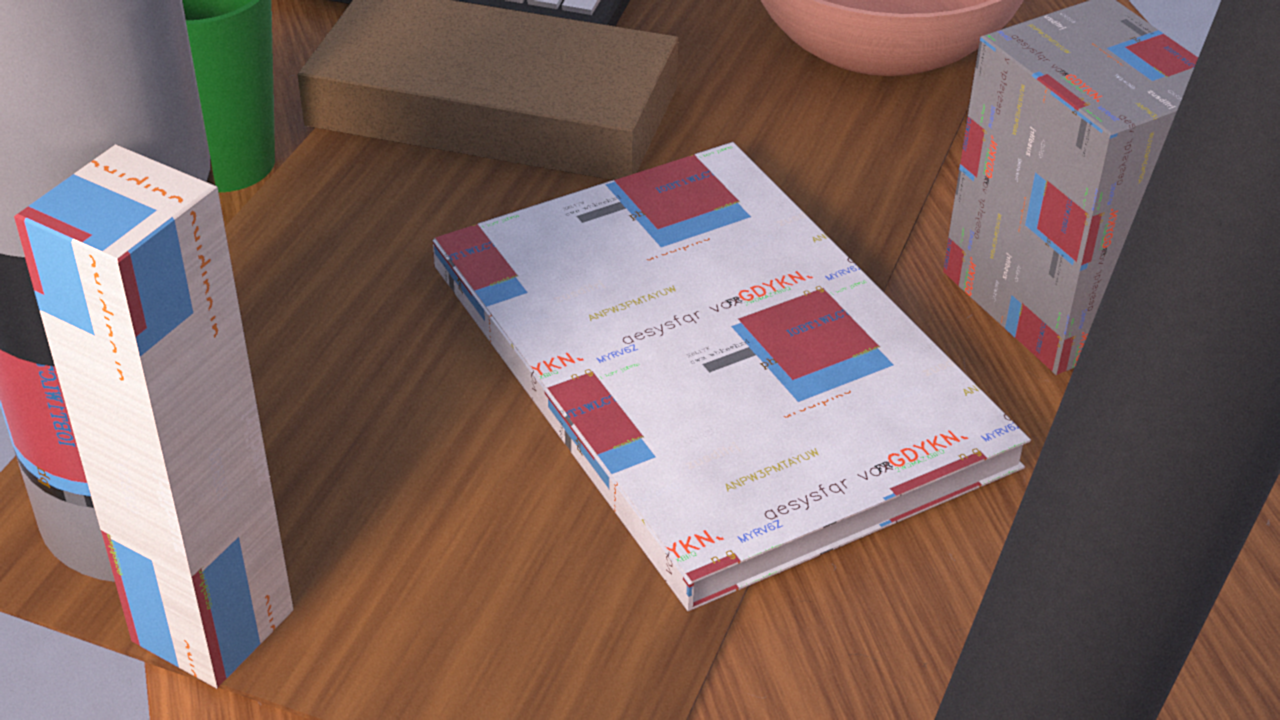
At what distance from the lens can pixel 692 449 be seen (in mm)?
709

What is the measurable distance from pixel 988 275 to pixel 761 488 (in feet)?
0.542

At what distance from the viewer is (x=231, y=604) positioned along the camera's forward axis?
62.8 centimetres

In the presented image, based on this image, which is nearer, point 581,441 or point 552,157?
point 581,441

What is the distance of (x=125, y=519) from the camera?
0.601 meters

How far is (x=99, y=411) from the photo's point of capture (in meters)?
0.567

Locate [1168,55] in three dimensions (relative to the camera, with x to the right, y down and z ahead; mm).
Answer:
(211, -121, 727)

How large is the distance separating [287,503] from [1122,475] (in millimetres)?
428

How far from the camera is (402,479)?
0.718 m

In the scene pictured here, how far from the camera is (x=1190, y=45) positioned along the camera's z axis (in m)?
2.526

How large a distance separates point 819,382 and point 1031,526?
0.366m

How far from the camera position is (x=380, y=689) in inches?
25.27

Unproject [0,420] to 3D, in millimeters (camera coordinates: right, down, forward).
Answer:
(-685, 65, 1951)

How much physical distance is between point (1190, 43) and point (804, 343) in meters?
1.954

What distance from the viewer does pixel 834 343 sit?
75.6cm

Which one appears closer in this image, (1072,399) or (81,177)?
(1072,399)
